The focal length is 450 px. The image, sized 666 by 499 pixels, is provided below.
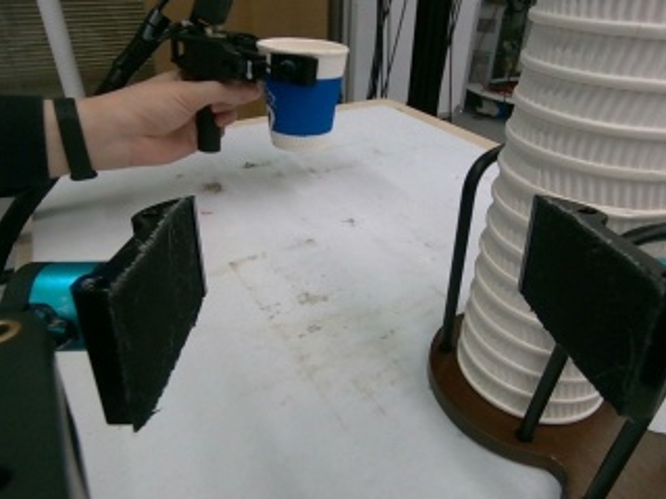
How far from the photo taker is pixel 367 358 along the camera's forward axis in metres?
0.276

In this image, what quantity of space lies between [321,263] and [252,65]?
6.58 inches

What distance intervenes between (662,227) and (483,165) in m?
0.078

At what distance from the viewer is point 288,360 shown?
274mm

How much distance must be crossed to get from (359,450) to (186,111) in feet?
0.989

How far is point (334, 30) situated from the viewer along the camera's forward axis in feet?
6.673

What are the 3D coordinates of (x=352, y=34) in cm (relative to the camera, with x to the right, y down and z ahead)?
(8.9, -96.4, 201.8)

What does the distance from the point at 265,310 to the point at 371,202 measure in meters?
0.185

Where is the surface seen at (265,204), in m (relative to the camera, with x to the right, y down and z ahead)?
(-0.066, -0.043, 0.440)

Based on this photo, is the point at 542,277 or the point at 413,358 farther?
the point at 413,358

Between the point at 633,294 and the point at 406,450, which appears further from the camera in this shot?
the point at 406,450

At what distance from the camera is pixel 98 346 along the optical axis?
0.072 meters

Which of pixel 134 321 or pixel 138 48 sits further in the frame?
pixel 138 48

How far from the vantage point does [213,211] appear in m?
0.428

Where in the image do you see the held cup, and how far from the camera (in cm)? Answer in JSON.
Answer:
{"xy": [302, 92], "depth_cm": 39.4}

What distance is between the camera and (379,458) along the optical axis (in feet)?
0.726

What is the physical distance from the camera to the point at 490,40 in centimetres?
312.8

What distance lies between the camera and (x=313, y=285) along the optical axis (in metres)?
0.335
